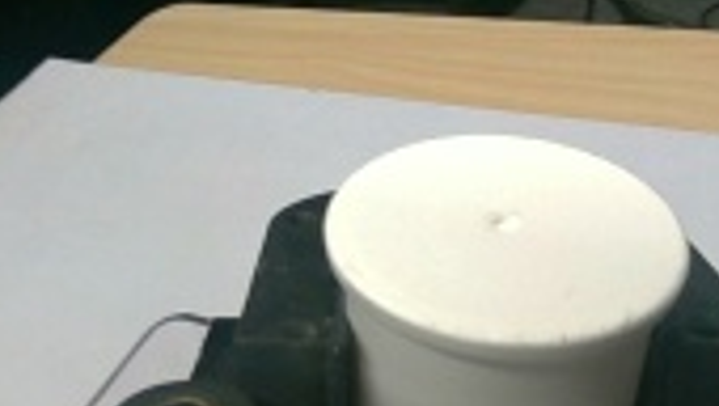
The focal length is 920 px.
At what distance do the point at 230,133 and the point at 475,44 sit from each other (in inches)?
5.27

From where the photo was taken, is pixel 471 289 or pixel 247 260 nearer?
pixel 471 289

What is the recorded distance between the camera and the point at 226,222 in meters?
0.390

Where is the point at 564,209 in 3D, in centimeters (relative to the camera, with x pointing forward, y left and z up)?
(8.2, -1.8, -0.1)

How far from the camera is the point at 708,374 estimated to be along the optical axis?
0.074 m

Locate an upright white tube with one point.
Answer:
(505, 344)

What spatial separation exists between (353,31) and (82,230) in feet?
0.629

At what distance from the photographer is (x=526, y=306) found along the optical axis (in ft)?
0.233

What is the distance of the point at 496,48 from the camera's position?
18.24 inches

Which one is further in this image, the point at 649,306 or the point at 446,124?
the point at 446,124

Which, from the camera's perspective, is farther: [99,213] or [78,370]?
[99,213]

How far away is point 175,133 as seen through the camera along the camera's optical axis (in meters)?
0.455

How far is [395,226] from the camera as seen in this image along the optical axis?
8.1 centimetres

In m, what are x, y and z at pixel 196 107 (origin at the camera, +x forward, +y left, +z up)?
(0.465, 0.081, 0.048)

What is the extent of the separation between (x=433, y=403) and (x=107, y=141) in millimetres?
418

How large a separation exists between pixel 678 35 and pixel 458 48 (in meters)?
0.109

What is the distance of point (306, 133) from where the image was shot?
1.385 feet

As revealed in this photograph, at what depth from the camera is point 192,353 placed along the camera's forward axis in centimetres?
33.7
